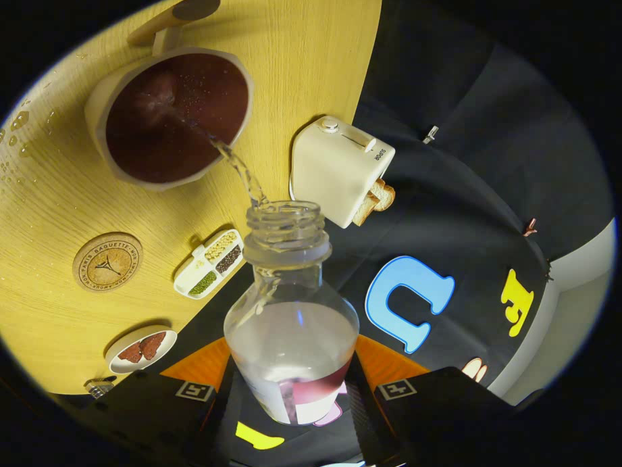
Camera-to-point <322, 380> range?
~3 inches.
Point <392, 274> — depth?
~26 inches.
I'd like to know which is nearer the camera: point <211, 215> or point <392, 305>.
Point <211, 215>.
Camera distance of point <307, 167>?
~15 inches.
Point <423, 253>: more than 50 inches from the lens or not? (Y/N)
N.
